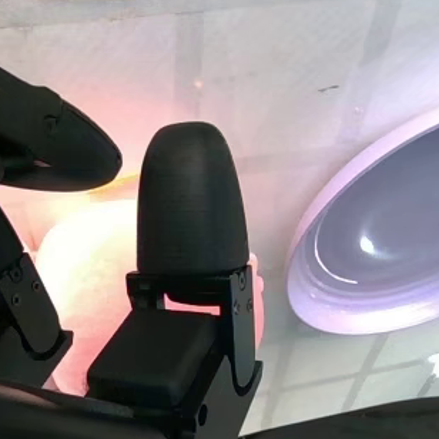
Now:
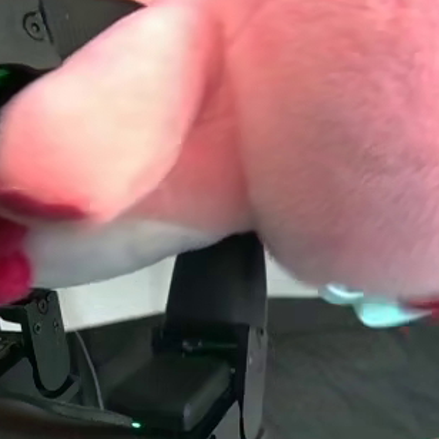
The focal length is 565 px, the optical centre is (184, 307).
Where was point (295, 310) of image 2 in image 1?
hidden
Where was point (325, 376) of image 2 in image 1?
out of view
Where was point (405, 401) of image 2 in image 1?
out of view
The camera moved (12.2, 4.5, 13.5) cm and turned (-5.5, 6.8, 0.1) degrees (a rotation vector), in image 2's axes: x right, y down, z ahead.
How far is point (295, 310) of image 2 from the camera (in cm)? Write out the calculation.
Match in image 1: hidden, so can't triangulate
Depth ~ 89.6 cm
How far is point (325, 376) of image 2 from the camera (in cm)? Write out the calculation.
Match in image 1: out of view, so can't triangulate
Depth ~ 85.8 cm
